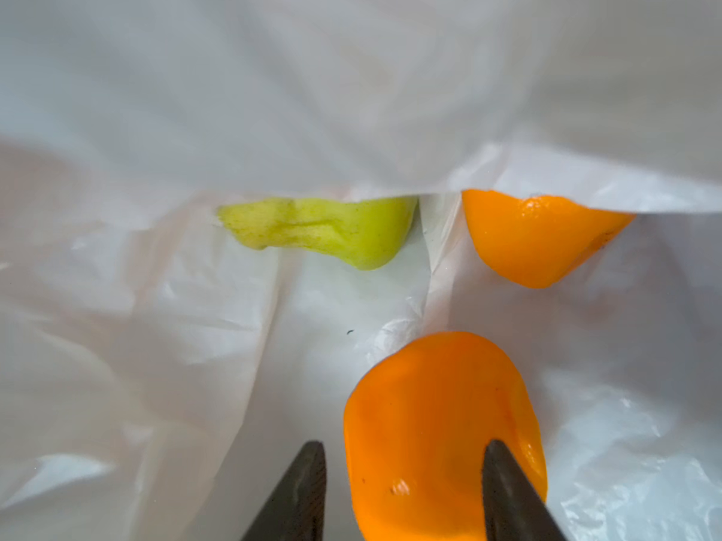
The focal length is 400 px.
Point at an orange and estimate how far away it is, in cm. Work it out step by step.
Location: (442, 400)
Endpoints: (348, 472), (541, 444)
Span in the image = sqrt((541 - 348)^2 + (472 - 444)^2) = 195 px
Actual span: about 5.6 cm
Depth = focal length * actual span / span in the image = 400 * 5.6 / 195 = 11.5 cm
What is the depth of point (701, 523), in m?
0.148
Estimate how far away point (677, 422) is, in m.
0.158
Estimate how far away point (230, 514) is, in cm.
21.0
